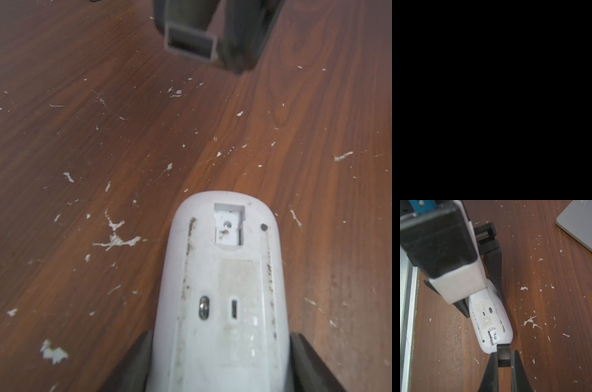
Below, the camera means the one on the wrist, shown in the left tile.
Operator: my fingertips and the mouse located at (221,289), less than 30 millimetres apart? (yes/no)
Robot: yes
